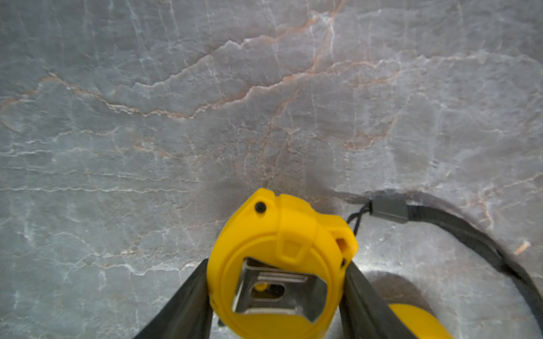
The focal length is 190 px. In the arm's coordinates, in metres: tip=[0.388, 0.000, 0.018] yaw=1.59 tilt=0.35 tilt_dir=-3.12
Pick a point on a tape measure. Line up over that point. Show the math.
Tape measure: pixel (275, 232)
Where the gripper would land: (274, 271)
Error right in the image ≈ 0.001 m
Error up in the image ≈ 0.029 m
Image right, in the arm's axes = (cos(yaw), sin(yaw)) = (cos(1.59), sin(1.59)) = (-0.019, 1.000)
Image up, in the arm's axes = (-sin(yaw), cos(yaw)) = (-1.000, -0.019)
Move = error right × image right + error up × image up = 0.001 × (-0.019, 1.000) + 0.029 × (-1.000, -0.019) = (-0.029, 0.000) m
Target = tip + move = (0.388, 0.000) + (-0.029, 0.000) = (0.359, 0.000) m
Distance to move = √((-0.029)² + 0.000²) = 0.029 m
Lined up before moving (within 0.02 m)? 0.029 ≥ 0.02, so no
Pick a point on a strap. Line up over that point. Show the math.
Strap: pixel (458, 227)
Where the gripper would land: (274, 271)
Error right in the image ≈ 0.093 m
Error up in the image ≈ 0.019 m
Image right, in the arm's axes = (cos(yaw), sin(yaw)) = (cos(1.59), sin(1.59)) = (-0.019, 1.000)
Image up, in the arm's axes = (-sin(yaw), cos(yaw)) = (-1.000, -0.019)
Move = error right × image right + error up × image up = 0.093 × (-0.019, 1.000) + 0.019 × (-1.000, -0.019) = (-0.021, 0.093) m
Target = tip + move = (0.388, 0.000) + (-0.021, 0.093) = (0.367, 0.093) m
Distance to move = √((-0.021)² + 0.093²) = 0.095 m
Lined up before moving (within 0.02 m)? 0.095 ≥ 0.02, so no
